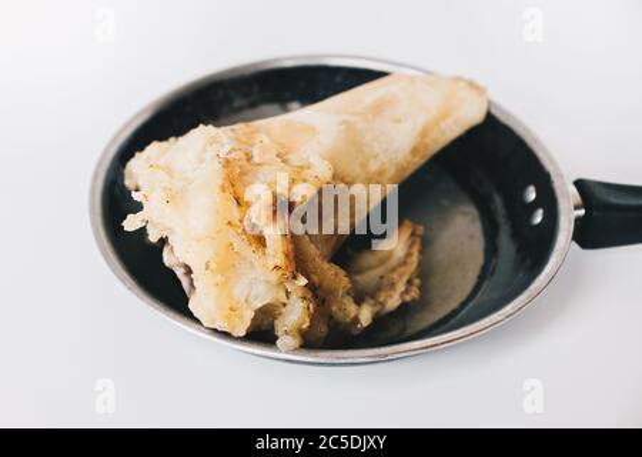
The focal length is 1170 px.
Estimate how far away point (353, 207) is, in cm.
50.0
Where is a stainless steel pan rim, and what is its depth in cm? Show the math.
Pixel: (351, 352)
Endpoints: (90, 202), (565, 253)
Apparent span = sqrt((565 - 90)**2 + (253 - 202)**2) = 478 px
Real span ~ 19.2 cm
Depth = focal length * real span / apparent span = 1170 * 19.2 / 478 = 47.0 cm
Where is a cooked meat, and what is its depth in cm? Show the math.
Pixel: (310, 157)
Endpoints: (173, 269), (487, 103)
Apparent span = sqrt((487 - 173)**2 + (269 - 103)**2) = 355 px
Real span ~ 14.4 cm
Depth = focal length * real span / apparent span = 1170 * 14.4 / 355 = 47.5 cm
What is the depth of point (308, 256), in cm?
47.5
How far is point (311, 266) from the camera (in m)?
0.477
